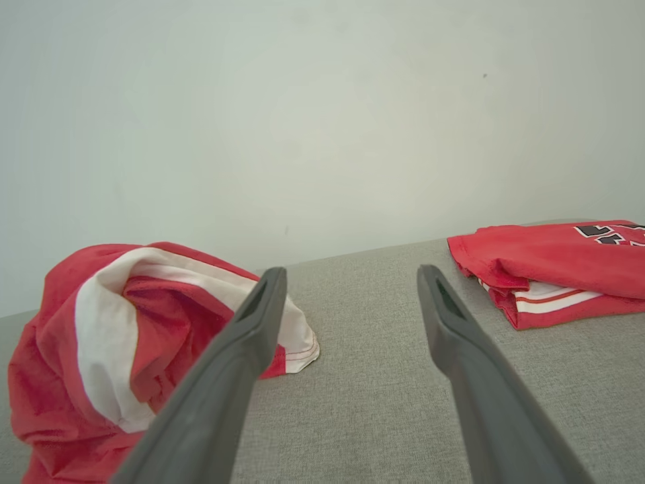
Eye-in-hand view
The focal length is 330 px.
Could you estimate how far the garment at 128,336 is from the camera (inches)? Approximately 7 inches.
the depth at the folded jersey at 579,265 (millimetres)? Maybe 257 millimetres.
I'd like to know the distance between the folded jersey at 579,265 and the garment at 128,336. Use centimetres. Straight line: 33 centimetres.
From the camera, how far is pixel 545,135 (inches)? 20 inches or so.
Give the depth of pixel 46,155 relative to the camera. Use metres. Close to 0.62 metres.
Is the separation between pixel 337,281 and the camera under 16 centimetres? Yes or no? No.
